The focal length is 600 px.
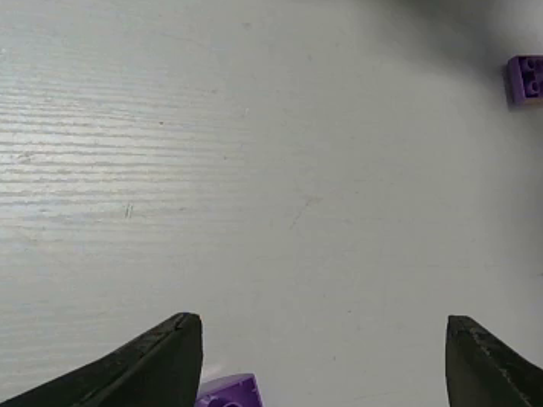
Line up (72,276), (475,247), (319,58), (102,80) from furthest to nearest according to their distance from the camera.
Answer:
(475,247) → (319,58) → (102,80) → (72,276)

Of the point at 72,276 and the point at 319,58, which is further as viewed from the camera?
the point at 319,58

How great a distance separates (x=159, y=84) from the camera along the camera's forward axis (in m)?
0.310

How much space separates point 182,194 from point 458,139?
19.7 cm

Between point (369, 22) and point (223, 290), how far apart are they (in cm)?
19.1

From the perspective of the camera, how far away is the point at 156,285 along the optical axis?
0.294 metres

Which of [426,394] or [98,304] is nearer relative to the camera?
[98,304]

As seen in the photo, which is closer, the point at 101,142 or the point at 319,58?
the point at 101,142

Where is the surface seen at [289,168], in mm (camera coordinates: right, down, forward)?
(10, -19, 336)

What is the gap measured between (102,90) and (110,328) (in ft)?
0.365

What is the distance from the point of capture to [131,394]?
0.103m

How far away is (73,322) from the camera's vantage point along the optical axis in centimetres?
27.5

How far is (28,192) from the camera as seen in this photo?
276 mm

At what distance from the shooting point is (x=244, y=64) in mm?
333

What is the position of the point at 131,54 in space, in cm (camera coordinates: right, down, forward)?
(-6.6, -7.1, 30.6)

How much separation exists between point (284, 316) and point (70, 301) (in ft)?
0.353

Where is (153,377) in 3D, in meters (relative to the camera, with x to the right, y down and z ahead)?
(-0.022, 0.033, 0.113)

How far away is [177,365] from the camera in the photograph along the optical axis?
0.425ft

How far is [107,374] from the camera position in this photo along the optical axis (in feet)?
0.337

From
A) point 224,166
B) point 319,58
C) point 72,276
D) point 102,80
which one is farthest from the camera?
point 319,58

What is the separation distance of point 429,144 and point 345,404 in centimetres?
17.4

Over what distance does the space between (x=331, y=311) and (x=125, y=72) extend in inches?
6.46

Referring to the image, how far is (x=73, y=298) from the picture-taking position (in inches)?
10.90
